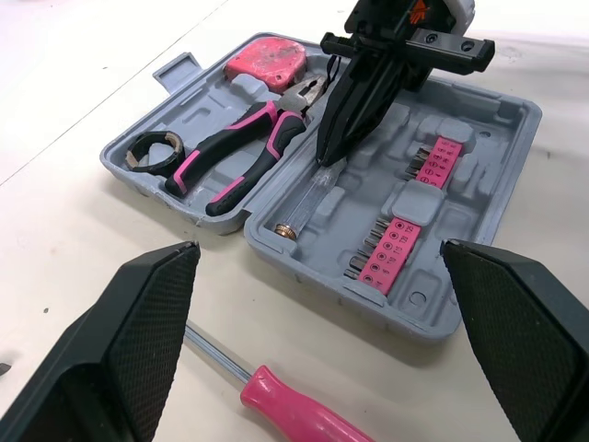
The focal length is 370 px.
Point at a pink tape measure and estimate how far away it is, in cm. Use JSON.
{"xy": [265, 63], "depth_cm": 31.2}
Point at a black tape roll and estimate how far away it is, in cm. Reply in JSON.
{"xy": [152, 152], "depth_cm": 26.5}
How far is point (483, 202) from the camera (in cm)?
20.6
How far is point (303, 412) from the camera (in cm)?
15.2
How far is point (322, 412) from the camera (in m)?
0.152
